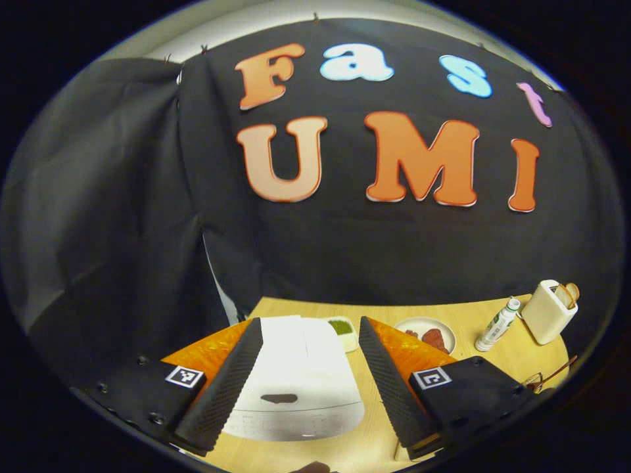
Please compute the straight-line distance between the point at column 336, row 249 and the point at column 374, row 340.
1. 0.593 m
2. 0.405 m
1.
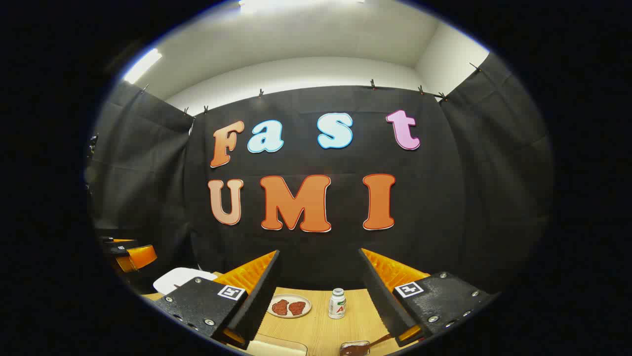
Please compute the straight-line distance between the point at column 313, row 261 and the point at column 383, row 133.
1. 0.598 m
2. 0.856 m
2.
